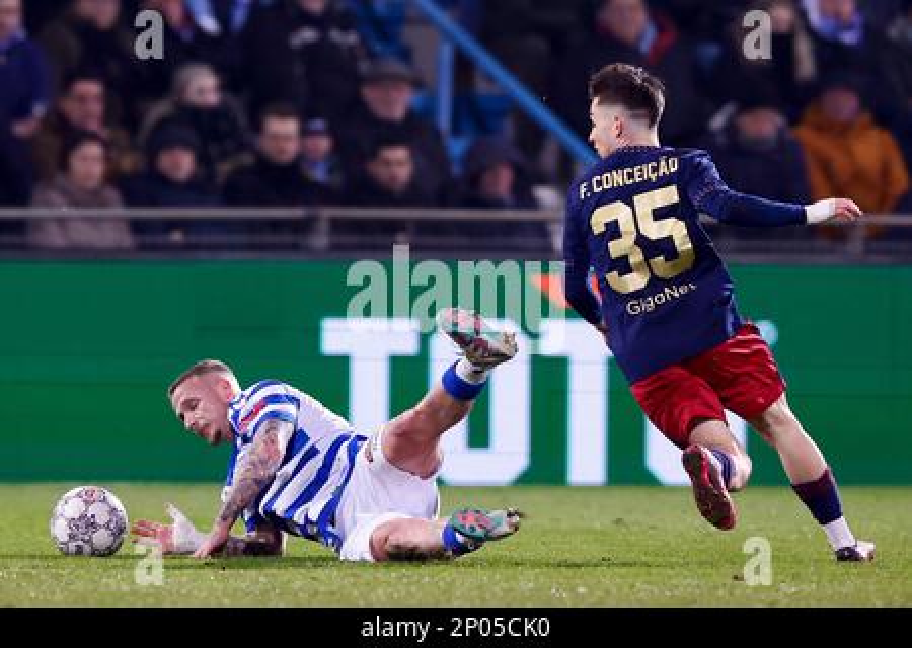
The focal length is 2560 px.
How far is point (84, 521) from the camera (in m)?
11.016
